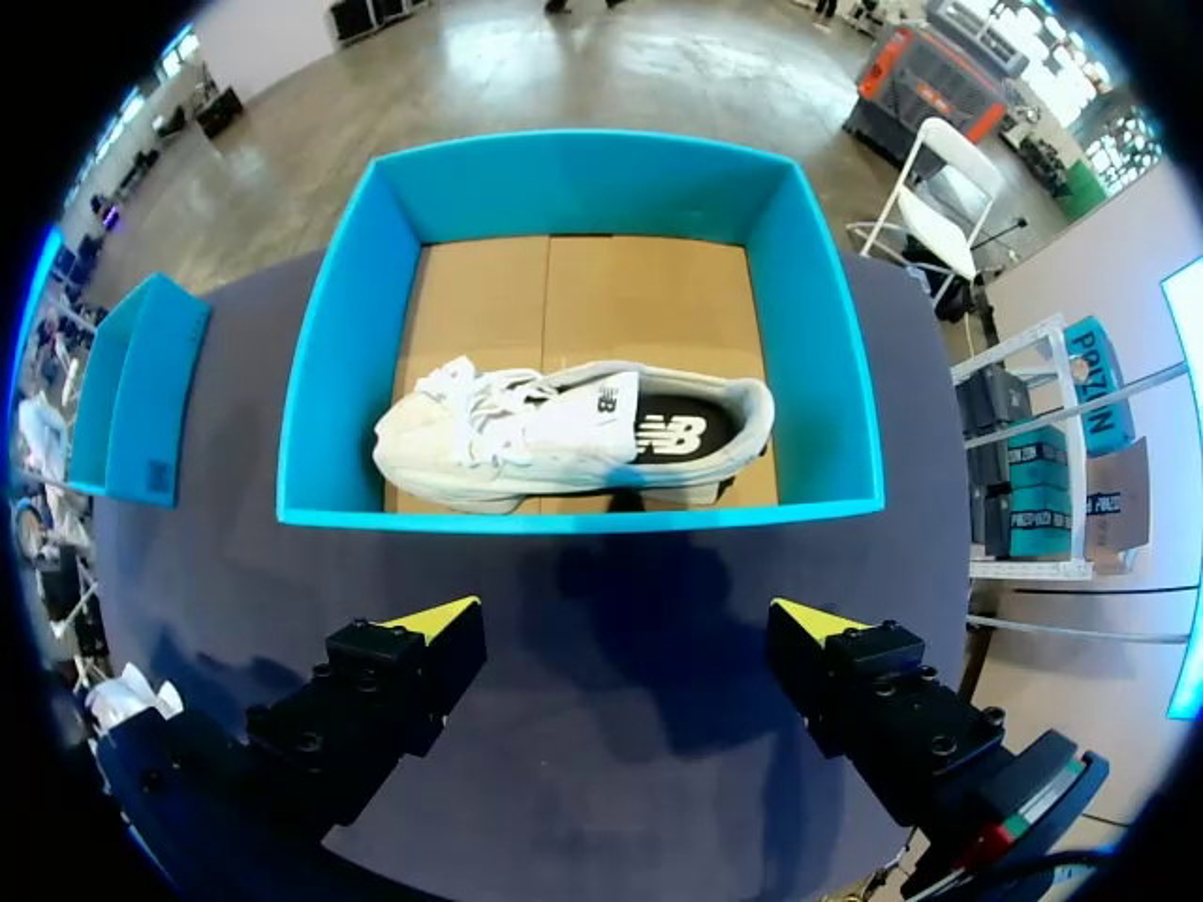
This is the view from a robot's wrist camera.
To push the insole toward the white sneaker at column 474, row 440, which side of the insole does my hand go on, right or left, from the camera's view?
right
If the insole drifted to the left in the image and the white sneaker didn't move, would the two get closer horizontally?
yes
